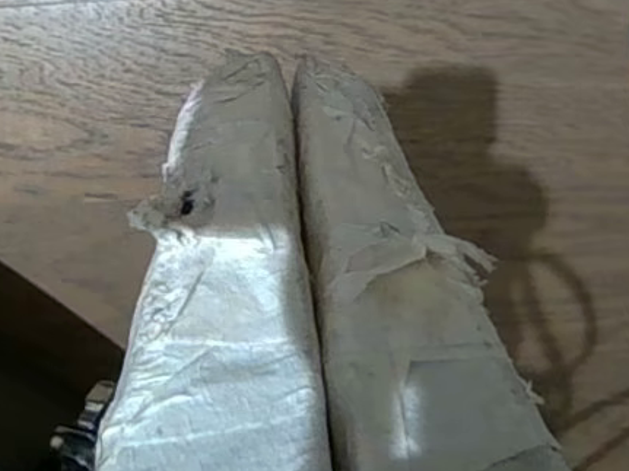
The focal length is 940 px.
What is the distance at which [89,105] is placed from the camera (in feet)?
1.934

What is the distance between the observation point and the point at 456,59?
1.983 ft

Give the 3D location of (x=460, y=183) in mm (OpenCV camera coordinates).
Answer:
(94, -35, 628)

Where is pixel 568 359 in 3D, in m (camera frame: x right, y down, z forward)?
(0.170, 0.082, 0.672)

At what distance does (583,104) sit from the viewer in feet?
2.038

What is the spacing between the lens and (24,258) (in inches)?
24.13

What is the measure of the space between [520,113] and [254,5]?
184mm

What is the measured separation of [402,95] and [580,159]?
0.124 metres

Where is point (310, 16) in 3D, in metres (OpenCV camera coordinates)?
(-0.003, -0.138, 0.588)

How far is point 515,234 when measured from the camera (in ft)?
2.106

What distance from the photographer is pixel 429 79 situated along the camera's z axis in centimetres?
60.6

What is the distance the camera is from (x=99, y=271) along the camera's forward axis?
62.1 centimetres

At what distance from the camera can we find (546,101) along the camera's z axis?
0.618 metres

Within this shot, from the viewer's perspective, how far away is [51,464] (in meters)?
0.451
